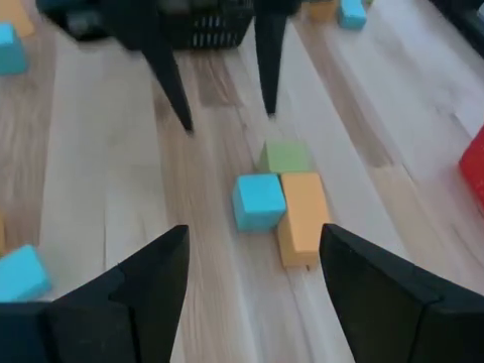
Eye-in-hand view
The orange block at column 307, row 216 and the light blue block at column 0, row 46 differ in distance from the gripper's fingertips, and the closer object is the orange block.
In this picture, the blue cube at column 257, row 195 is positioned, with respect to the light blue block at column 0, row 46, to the right.
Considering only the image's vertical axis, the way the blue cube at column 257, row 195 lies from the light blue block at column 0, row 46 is down.
